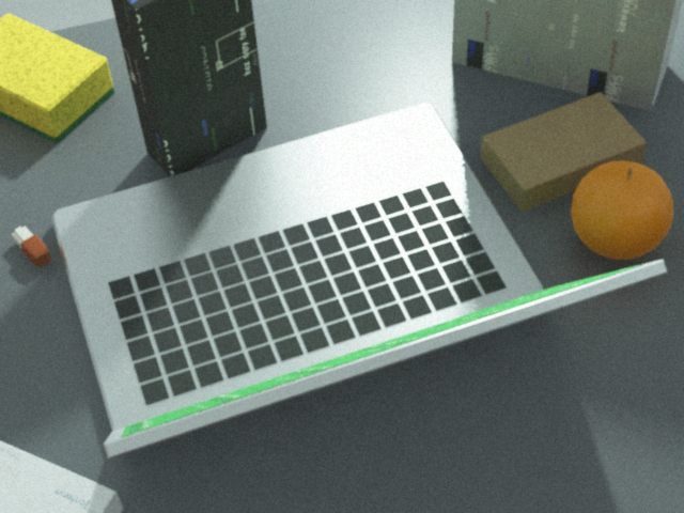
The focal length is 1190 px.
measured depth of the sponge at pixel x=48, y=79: 96.2 centimeters.
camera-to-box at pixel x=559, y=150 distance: 90.9 centimeters.
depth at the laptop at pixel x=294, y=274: 85.9 centimeters.
